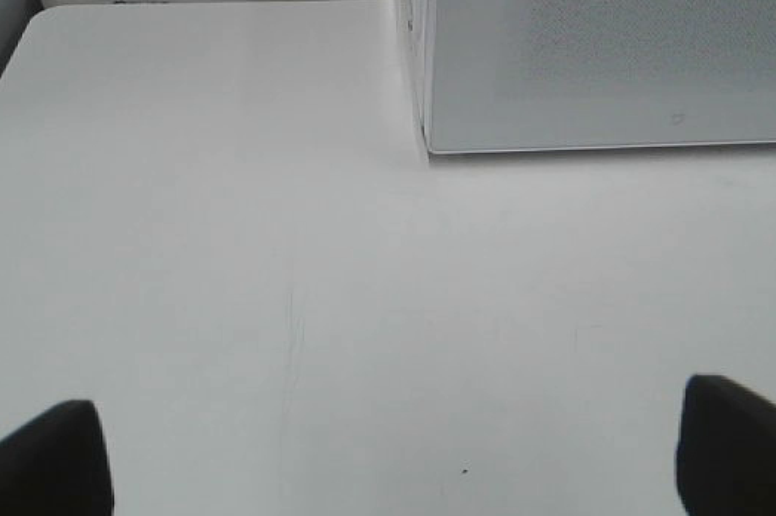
Am I, at my fingertips, closer than 70 centimeters to the microwave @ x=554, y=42?
A: Yes
B: No

A

